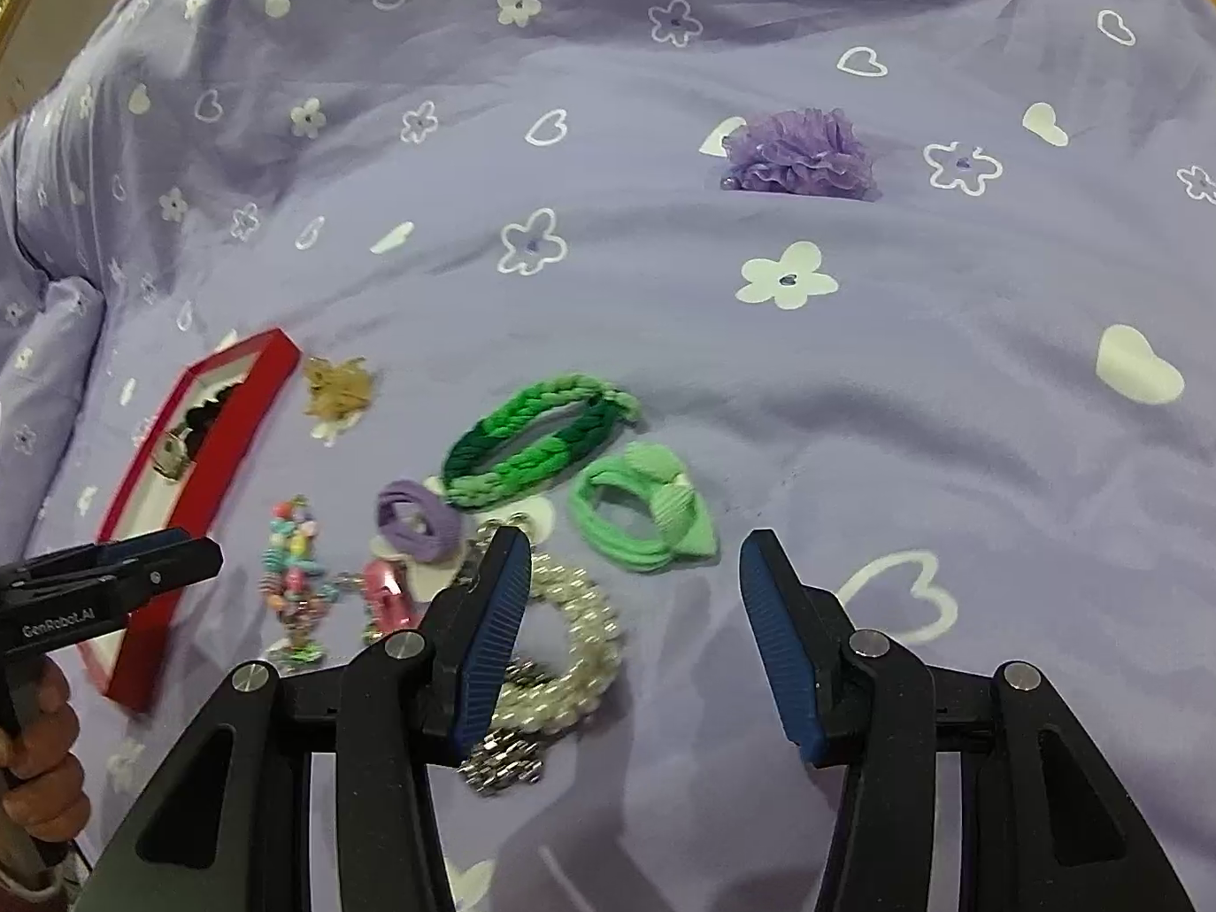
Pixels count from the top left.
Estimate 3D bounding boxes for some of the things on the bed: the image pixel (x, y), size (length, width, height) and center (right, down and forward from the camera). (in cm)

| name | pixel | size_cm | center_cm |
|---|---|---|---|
| purple hair tie | [432, 533] | [4.6, 2.5, 2.2] | [-7.1, 2.8, 20.0] |

